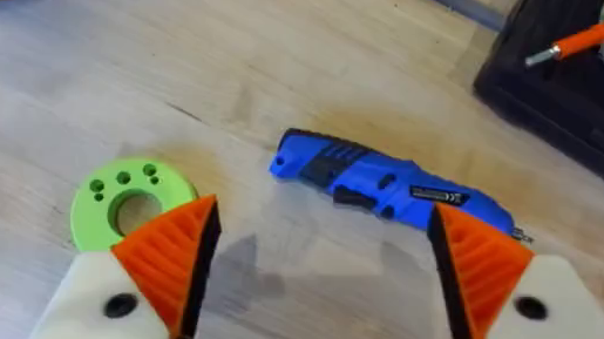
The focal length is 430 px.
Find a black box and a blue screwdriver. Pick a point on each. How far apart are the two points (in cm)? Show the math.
Black box: pixel (596, 93), depth ≈ 36.7 cm
Blue screwdriver: pixel (391, 189), depth ≈ 33.5 cm
Difference across the image ≈ 20.0 cm
Depth difference = 36.7 − 33.5 = 3.2 cm
Total distance = √(difference across the image² + depth difference²) = √(20.0² + 3.2²) = 20.3 cm
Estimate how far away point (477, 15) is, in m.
0.44
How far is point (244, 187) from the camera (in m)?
0.36
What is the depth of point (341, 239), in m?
0.36
